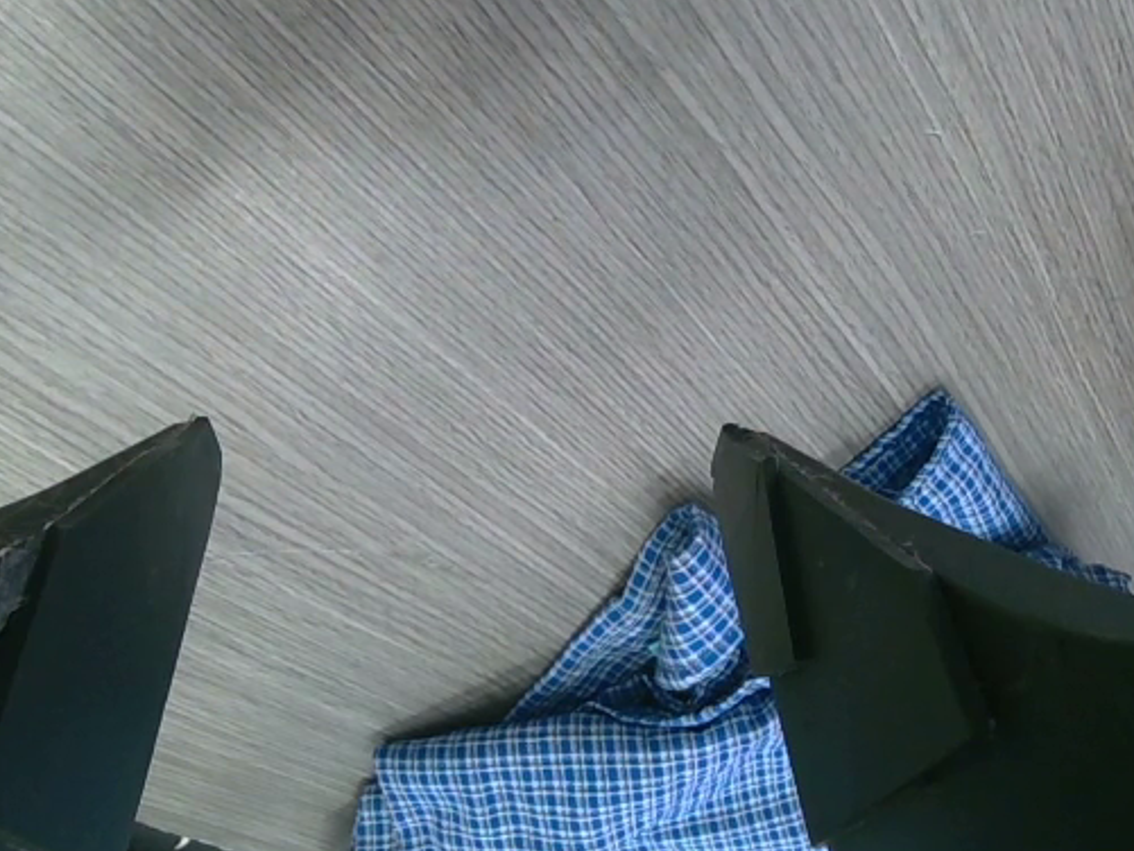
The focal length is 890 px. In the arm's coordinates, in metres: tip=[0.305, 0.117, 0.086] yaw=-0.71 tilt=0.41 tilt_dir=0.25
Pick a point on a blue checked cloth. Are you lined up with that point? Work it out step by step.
Blue checked cloth: at (639, 766)
Going straight down, the gripper lands at: (398, 262)
Offset right in the picture ≈ 0.065 m
Offset up in the picture ≈ -0.166 m
Picture right, in the arm's axes = (cos(yaw), sin(yaw)) = (cos(-0.71), sin(-0.71)) = (0.758, -0.652)
Picture up, in the arm's axes = (-sin(yaw), cos(yaw)) = (0.652, 0.758)
Move = offset right * picture right + offset up * picture up = 0.065 * (0.758, -0.652) + (-0.166) * (0.652, 0.758) = (-0.059, -0.168) m
Target = tip + move = (0.305, 0.117) + (-0.059, -0.168) = (0.246, -0.051) m
Length of the move = sqrt((-0.059)^2 + (-0.168)^2) = 0.178 m
Lined up (within 0.02 m)? 0.178 >= 0.02, so no
